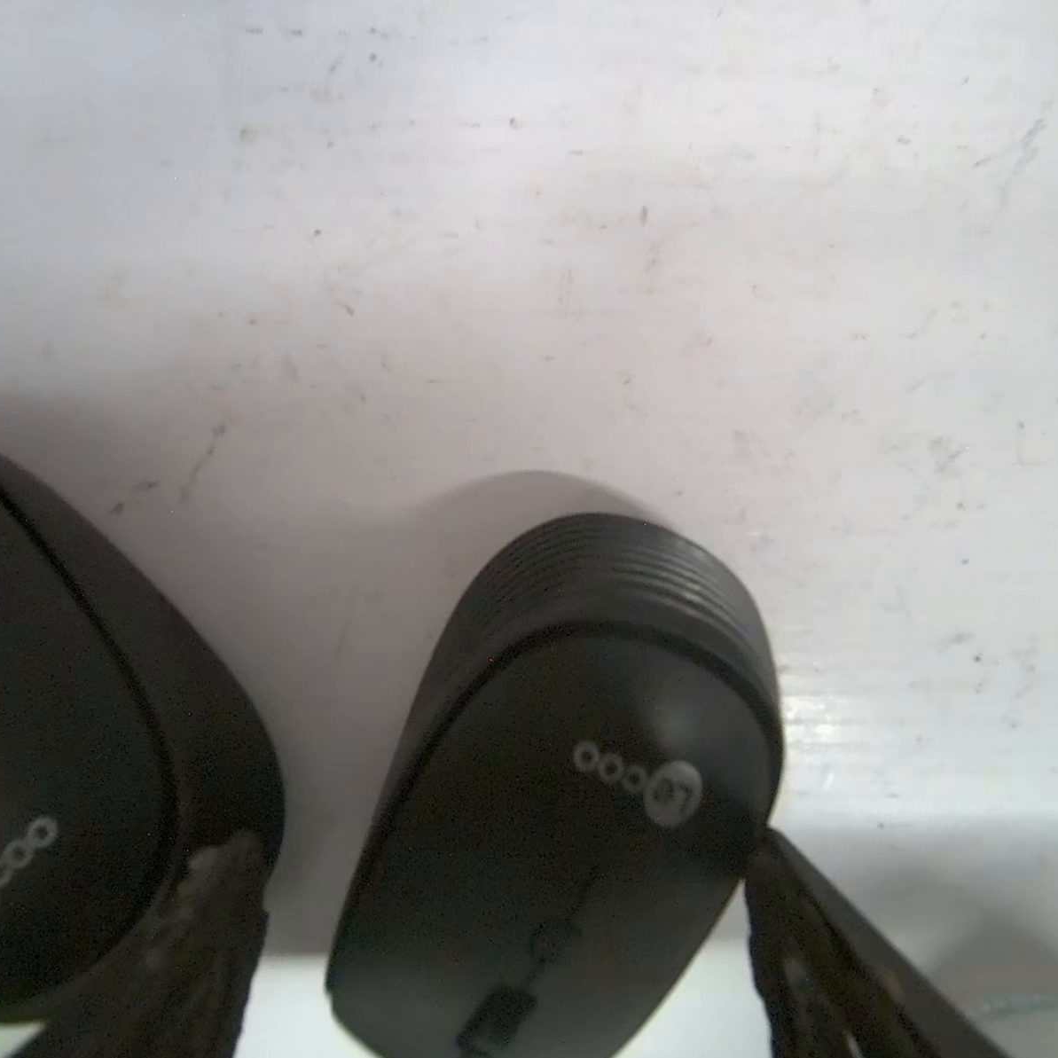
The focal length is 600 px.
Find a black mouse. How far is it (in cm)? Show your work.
Pixel: (581, 788)
Opposite edges: (397, 749), (741, 871)
Apparent size = √((741 - 397)² + (871 - 749)²) = 365 px
Actual size ≈ 5.4 cm
Depth = focal length × actual size / apparent size = 600 × 5.4 / 365 = 8.9 cm
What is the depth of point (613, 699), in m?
0.085
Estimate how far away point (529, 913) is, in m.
0.088
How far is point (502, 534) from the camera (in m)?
0.113
